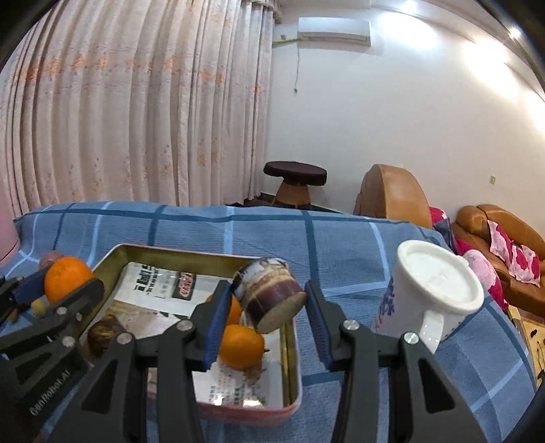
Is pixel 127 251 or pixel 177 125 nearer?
pixel 127 251

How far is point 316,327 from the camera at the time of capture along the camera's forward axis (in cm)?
8.8

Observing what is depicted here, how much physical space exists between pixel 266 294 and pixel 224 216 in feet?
0.633

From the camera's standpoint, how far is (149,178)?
119.0 cm

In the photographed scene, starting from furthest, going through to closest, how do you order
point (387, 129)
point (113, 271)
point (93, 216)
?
point (387, 129), point (93, 216), point (113, 271)

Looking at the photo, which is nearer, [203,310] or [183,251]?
[203,310]

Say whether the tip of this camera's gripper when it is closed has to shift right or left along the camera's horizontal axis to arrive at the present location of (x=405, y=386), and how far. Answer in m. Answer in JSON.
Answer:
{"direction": "right", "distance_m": 0.045}

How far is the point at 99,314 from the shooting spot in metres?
0.160

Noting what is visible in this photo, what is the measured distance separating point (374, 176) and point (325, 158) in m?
1.065

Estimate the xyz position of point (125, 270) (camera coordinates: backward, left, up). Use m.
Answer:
(-0.215, 0.175, -0.046)

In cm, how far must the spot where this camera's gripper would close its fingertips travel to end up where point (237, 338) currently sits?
4.8

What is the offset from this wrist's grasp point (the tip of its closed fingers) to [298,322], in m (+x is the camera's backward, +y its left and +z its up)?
(-0.069, -0.032, -0.055)

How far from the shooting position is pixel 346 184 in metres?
2.247

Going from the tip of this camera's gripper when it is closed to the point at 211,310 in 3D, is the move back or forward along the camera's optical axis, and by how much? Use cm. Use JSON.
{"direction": "back", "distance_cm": 4.3}

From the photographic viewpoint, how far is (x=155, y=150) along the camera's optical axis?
114.2 centimetres

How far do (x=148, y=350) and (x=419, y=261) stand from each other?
20.3cm

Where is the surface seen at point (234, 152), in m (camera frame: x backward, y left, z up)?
(-1.937, 0.308, 0.795)

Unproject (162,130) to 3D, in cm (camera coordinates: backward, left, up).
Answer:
(-107.3, 64.8, 64.4)

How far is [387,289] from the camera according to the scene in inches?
6.44

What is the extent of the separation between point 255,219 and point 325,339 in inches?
8.39

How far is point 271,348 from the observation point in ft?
0.543

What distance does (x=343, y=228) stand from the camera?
276mm

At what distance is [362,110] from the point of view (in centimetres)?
178.7

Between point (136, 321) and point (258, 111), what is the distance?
7.545ft

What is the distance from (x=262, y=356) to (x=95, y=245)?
27.8 centimetres

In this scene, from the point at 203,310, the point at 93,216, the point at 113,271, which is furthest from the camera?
the point at 93,216

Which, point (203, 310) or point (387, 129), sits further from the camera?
point (387, 129)
